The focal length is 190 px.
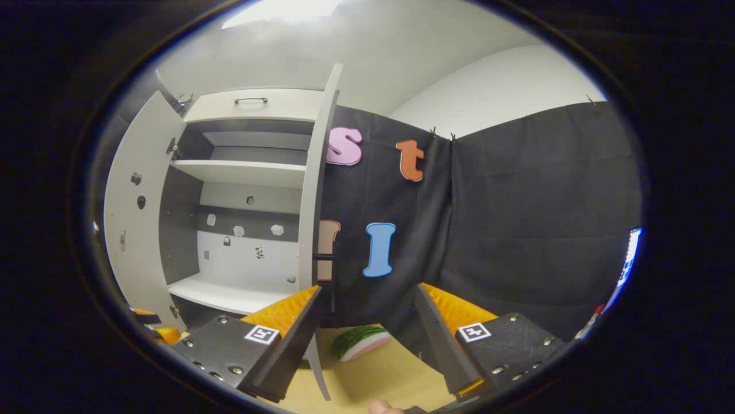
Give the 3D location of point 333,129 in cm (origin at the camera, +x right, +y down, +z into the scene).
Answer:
(-17.5, -47.5, 84.8)

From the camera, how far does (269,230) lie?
629mm

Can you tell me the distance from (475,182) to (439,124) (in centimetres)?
84.4

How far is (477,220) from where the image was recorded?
78.8 centimetres

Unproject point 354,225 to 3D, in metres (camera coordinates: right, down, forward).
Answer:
(-0.062, 0.070, 0.802)

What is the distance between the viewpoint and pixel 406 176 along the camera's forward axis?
35.81 inches

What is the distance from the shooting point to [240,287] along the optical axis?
0.523 meters

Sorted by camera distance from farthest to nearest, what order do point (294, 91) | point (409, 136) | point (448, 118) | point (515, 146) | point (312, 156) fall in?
point (448, 118) > point (409, 136) > point (515, 146) > point (294, 91) > point (312, 156)

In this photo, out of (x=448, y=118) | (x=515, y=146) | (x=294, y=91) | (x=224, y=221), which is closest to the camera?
(x=294, y=91)

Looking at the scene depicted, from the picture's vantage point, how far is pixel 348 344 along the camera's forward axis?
1.592 feet

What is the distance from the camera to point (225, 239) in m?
0.558

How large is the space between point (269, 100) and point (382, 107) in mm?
2233

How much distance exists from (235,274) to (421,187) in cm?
98.6

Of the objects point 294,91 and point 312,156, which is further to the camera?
point 294,91

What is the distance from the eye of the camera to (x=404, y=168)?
3.013ft

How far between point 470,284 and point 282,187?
0.939m

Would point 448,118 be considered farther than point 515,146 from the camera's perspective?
Yes

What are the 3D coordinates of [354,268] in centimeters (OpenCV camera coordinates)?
(-6.3, 29.6, 79.2)

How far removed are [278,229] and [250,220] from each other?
123 mm

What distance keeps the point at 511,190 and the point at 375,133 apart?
2.534 feet

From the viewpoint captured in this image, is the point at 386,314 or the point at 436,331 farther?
the point at 386,314

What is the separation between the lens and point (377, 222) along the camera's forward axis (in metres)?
0.843

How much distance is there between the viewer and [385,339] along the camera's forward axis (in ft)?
1.789
